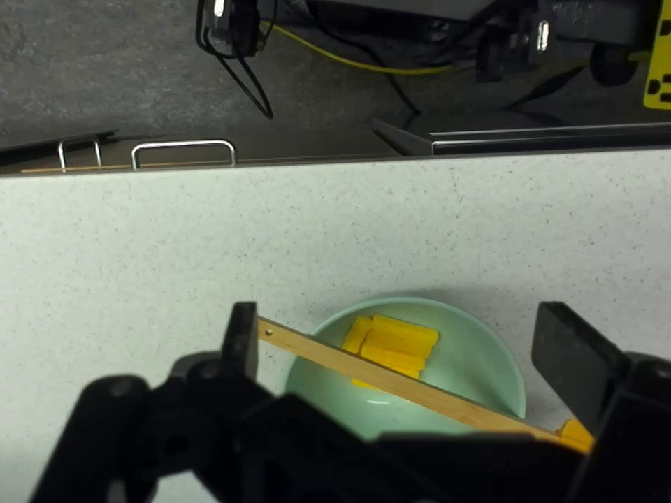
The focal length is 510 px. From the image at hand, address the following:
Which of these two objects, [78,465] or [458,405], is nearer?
[78,465]

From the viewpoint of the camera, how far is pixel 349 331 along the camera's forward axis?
1.321 feet

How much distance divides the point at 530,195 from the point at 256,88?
0.916 metres

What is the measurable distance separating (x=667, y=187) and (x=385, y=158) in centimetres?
20.0

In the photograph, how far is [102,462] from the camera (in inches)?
3.33

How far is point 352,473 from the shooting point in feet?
0.257

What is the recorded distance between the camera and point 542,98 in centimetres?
107.5

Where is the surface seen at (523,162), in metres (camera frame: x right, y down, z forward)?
(0.135, -0.064, 0.383)

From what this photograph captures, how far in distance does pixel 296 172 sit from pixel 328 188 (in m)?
0.028

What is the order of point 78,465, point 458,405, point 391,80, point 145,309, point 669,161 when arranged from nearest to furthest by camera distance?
point 78,465, point 458,405, point 669,161, point 145,309, point 391,80

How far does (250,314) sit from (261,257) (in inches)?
10.91

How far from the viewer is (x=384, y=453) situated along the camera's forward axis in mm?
84

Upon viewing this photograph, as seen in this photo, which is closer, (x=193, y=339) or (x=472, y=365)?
(x=472, y=365)

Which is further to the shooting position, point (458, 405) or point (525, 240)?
point (525, 240)

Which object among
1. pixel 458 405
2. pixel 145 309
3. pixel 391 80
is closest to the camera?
pixel 458 405

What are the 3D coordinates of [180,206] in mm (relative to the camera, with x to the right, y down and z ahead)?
(-126, -37, 408)

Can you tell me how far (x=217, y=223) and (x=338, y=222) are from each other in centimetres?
9.9

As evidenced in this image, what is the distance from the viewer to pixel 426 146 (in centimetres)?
47.2

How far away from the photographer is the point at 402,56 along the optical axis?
3.536 feet

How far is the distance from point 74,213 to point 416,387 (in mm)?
303

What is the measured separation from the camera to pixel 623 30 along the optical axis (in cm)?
37.4

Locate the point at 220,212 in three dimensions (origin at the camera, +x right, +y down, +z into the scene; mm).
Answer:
(-93, -32, 409)

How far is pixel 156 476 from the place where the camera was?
110 millimetres
